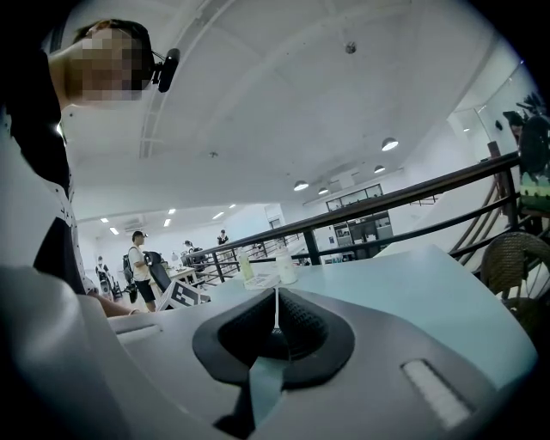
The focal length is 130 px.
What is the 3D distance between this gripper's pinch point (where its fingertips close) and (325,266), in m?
0.651

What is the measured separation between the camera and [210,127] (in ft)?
7.810

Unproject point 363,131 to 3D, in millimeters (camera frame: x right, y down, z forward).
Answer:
(3141, -3216, 3427)

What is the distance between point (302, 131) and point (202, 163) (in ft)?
10.068

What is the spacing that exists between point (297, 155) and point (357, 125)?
7.530 ft

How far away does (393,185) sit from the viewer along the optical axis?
17.294ft

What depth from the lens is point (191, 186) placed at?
324.2 cm

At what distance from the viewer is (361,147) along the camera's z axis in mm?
4390

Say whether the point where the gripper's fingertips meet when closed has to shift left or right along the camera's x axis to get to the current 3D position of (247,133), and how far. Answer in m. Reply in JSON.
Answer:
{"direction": "left", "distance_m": 0.686}

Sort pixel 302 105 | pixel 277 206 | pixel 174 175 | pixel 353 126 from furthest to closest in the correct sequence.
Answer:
1. pixel 277 206
2. pixel 353 126
3. pixel 174 175
4. pixel 302 105

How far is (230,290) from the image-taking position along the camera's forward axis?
0.699 metres

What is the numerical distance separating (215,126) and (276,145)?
6.209 ft

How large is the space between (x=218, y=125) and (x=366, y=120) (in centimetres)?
433.5

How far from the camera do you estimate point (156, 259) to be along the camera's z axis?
1.116 metres

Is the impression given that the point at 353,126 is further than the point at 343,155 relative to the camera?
No

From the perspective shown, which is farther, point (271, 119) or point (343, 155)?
point (343, 155)

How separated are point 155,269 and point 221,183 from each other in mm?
3453

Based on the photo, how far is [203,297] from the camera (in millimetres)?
217

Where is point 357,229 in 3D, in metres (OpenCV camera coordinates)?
(5.350, 0.384, 7.519)

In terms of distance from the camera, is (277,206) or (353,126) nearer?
(353,126)

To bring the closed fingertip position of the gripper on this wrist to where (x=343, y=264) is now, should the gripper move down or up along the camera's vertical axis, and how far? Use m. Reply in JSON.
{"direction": "down", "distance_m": 0.160}

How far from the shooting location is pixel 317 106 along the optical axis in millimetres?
2469

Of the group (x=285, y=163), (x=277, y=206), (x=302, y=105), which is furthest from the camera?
(x=277, y=206)

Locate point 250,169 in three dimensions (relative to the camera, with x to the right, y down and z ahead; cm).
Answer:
(-84.8, -193.5, 446.4)

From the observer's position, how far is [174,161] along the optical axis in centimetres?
272.2

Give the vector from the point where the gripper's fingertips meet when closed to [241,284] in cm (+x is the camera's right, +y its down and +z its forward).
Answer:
(-19.6, 33.0, 64.0)

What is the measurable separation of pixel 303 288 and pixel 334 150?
5.527 metres
